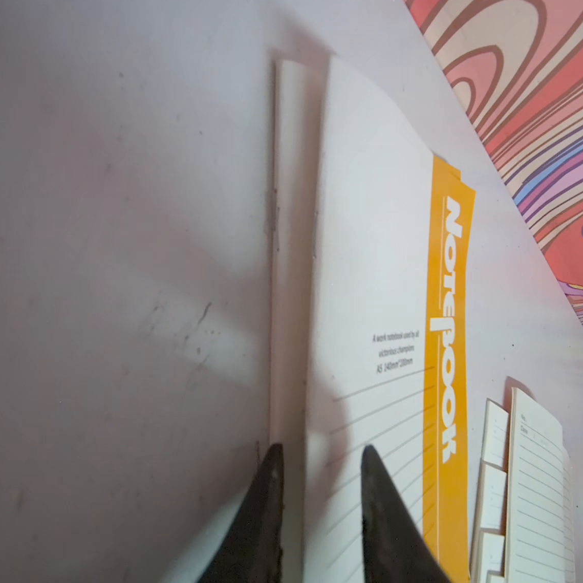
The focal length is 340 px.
the page at (537,552) distance along gripper axis = 9cm.
end effector to the yellow-and-white softcover notebook at (396,200) axial = 8cm.
fingertip line-up move for the yellow-and-white softcover notebook at (396,200) = Right 3cm / up 5cm.
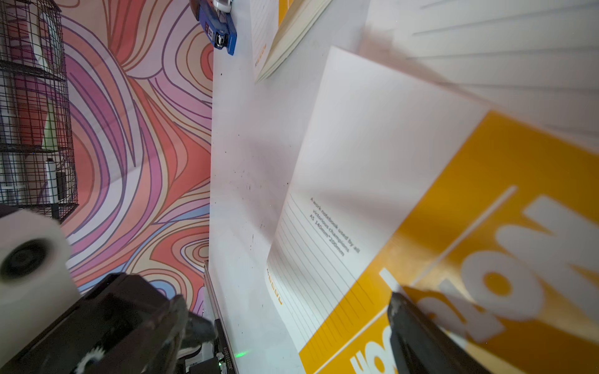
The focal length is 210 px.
the notebook at (441,204) distance along gripper axis = 1cm.
fingertip line-up move for the notebook at (441,204) = Right 6cm / up 4cm.
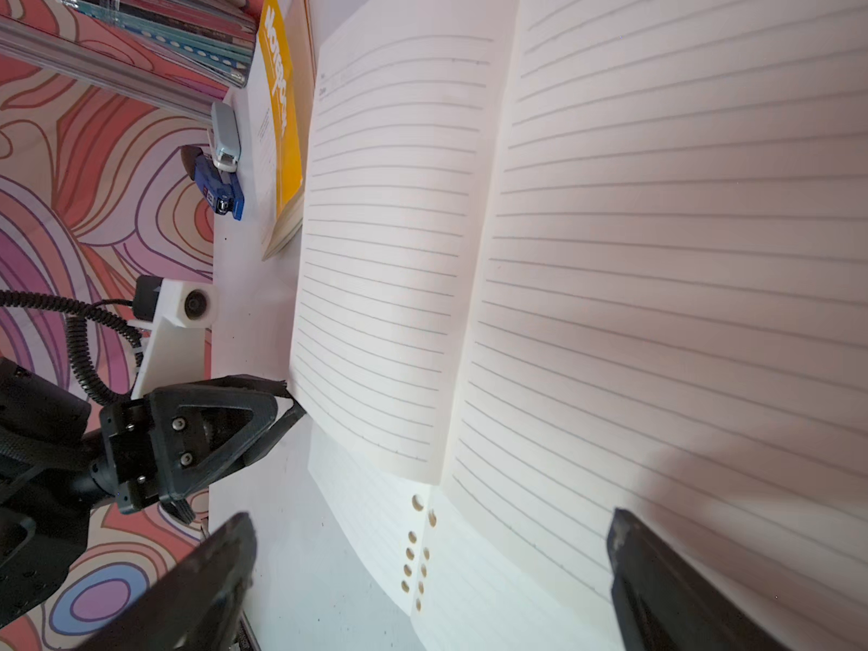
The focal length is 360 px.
fingertip line-up move for the page at (717,356) = Right 8cm / up 4cm.
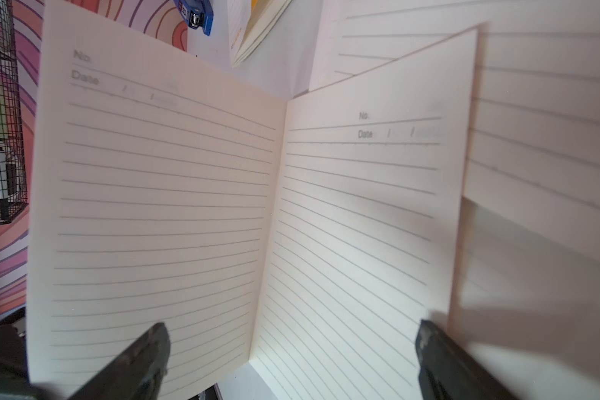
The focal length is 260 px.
fingertip line-up move for the page at (158,138) = Left 8cm / up 5cm.
